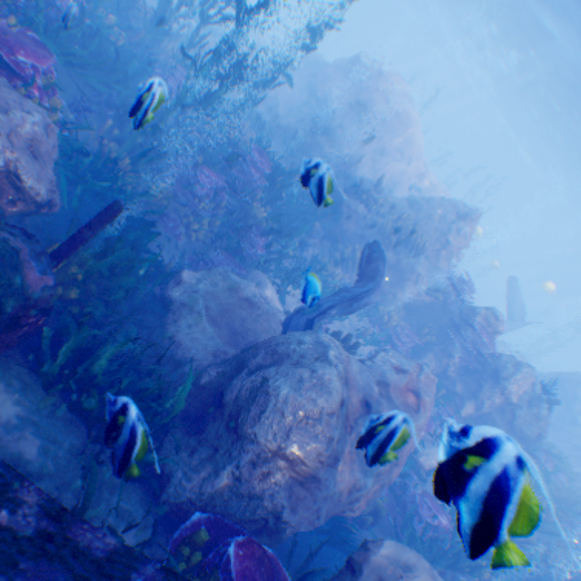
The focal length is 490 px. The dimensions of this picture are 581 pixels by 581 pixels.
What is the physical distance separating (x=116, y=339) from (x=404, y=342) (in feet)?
31.0

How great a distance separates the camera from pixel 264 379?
6382 millimetres

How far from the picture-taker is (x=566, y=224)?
6669cm

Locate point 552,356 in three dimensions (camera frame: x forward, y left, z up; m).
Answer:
(56.37, -28.17, -7.59)

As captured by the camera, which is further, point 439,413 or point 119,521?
point 439,413

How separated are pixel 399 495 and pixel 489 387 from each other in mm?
4867

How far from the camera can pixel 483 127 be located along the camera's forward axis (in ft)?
243

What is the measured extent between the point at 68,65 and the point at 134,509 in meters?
8.24

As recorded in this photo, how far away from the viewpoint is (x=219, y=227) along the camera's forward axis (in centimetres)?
1236

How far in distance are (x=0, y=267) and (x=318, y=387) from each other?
3.96 meters

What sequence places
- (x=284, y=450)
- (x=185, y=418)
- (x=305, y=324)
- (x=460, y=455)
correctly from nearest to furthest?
(x=460, y=455), (x=284, y=450), (x=185, y=418), (x=305, y=324)

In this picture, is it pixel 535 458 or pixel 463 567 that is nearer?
pixel 463 567

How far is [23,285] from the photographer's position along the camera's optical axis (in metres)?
4.76

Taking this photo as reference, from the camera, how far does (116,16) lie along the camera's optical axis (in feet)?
41.6

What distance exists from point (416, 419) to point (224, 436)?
435 cm

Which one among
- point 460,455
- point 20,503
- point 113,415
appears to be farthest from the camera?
point 113,415

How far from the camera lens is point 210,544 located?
5.41m

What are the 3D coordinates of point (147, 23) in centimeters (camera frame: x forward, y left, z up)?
(1330, 380, 685)

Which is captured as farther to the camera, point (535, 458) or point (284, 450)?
point (535, 458)

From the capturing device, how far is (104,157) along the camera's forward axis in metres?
9.65

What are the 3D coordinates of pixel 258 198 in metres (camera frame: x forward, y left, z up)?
(12.88, 0.89, 2.29)

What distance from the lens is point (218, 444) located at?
6069 millimetres

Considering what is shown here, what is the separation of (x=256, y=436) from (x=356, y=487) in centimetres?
232
